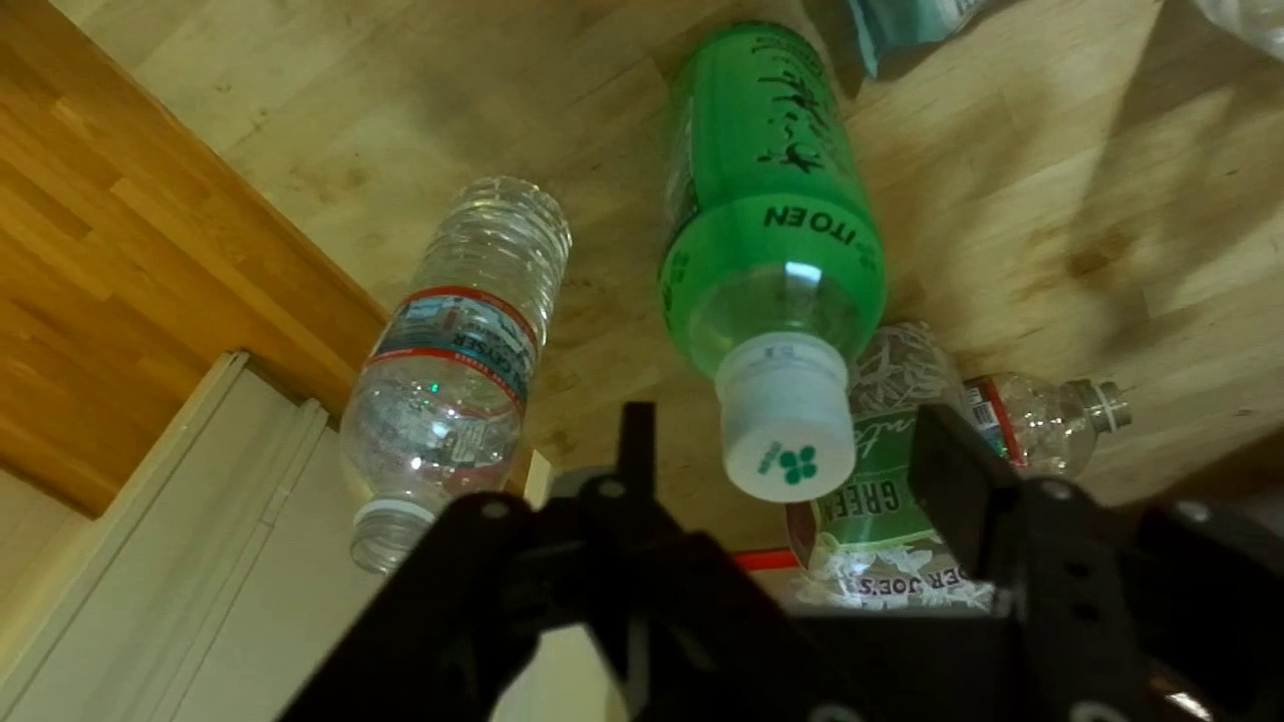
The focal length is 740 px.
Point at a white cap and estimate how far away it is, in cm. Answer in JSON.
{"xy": [788, 432], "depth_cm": 15.8}
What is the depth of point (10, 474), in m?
2.057
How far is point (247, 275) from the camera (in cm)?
155.7
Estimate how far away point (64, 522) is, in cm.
211.8
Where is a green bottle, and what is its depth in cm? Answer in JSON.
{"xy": [777, 231], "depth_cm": 18.6}
